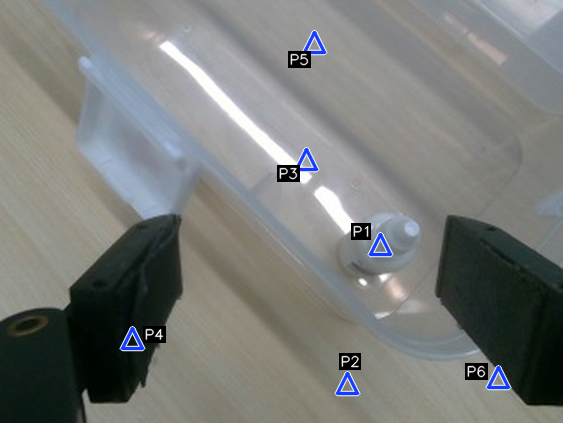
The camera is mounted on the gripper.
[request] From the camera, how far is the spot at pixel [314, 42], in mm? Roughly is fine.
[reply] 271 millimeters
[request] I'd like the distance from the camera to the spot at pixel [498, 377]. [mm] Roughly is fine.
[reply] 229 millimeters
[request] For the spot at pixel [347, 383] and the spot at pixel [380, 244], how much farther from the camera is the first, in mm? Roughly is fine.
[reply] 47 millimeters
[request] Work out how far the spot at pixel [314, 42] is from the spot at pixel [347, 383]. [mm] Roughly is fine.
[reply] 225 millimeters
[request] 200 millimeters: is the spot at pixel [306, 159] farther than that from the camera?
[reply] Yes
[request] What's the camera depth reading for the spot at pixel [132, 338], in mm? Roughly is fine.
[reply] 70 millimeters
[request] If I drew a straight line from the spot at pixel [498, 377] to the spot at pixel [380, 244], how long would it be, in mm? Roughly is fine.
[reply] 129 millimeters
